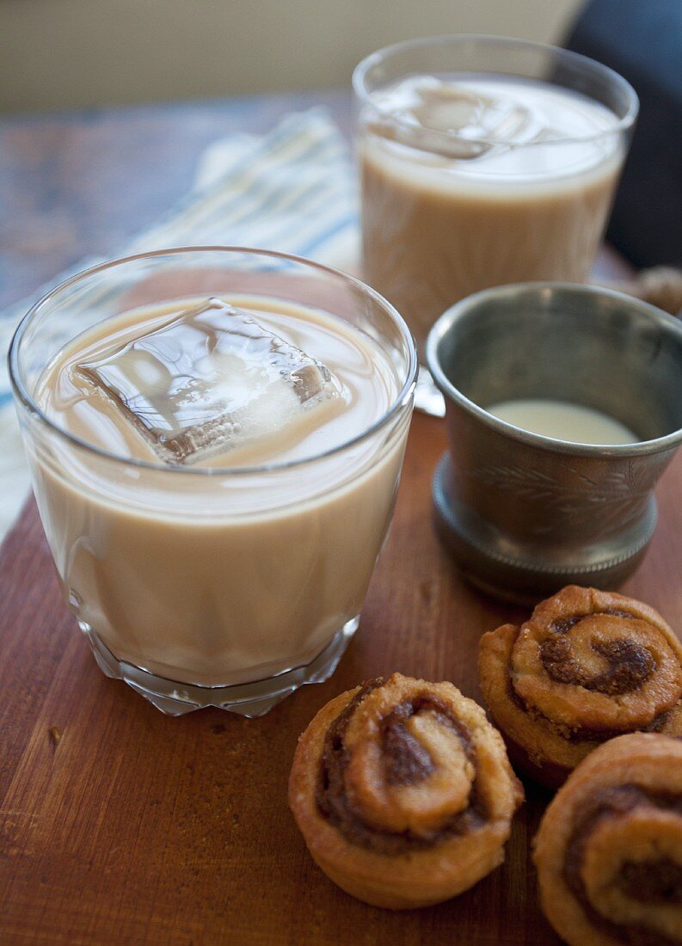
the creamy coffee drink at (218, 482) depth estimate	279 millimetres
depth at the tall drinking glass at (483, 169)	407 millimetres
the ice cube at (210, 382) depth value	305 millimetres
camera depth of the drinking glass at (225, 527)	280 millimetres
